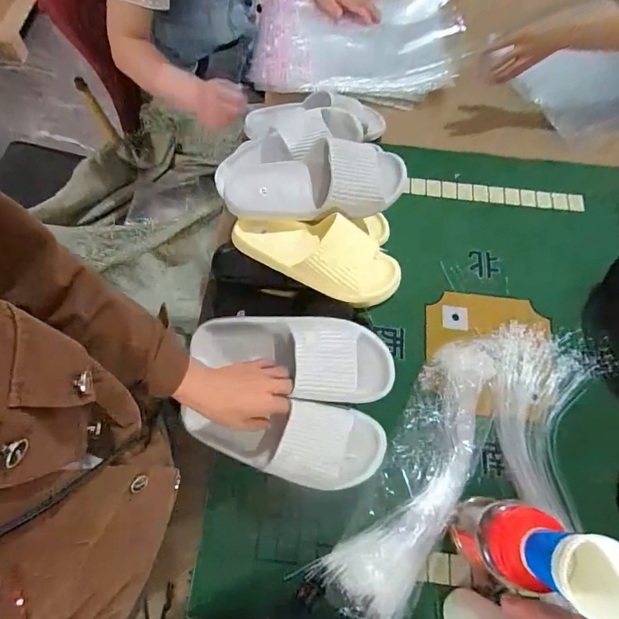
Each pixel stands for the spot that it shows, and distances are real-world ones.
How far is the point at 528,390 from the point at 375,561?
1.243ft

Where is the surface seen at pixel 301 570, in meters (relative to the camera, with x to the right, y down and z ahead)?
(-0.014, 0.369, 0.533)

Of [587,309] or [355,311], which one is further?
[587,309]

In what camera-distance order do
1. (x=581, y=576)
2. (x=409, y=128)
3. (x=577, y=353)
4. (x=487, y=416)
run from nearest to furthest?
(x=581, y=576)
(x=487, y=416)
(x=577, y=353)
(x=409, y=128)

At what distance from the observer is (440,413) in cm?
62.8

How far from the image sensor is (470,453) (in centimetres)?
61.6

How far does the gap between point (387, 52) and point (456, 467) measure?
943mm

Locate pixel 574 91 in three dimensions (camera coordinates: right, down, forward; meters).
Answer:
(0.584, -0.484, 0.938)

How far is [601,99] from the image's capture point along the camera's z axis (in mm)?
959

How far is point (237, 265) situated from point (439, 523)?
0.507 meters

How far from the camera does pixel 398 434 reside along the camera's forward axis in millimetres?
617

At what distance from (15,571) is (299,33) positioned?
118.3cm

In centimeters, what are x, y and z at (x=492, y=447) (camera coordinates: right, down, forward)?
(28.5, 22.1, 63.5)

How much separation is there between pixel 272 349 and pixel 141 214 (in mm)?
664

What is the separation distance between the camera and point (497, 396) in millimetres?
657

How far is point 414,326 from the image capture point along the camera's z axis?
743mm

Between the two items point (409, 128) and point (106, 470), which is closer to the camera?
point (106, 470)

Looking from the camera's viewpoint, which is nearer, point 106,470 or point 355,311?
point 106,470

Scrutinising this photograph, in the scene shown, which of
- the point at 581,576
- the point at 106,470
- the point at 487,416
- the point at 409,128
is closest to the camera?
the point at 106,470

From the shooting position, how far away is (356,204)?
59.6 cm

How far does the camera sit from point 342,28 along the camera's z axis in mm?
1037

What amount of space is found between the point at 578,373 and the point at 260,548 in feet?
1.957

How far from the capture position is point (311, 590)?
0.520m
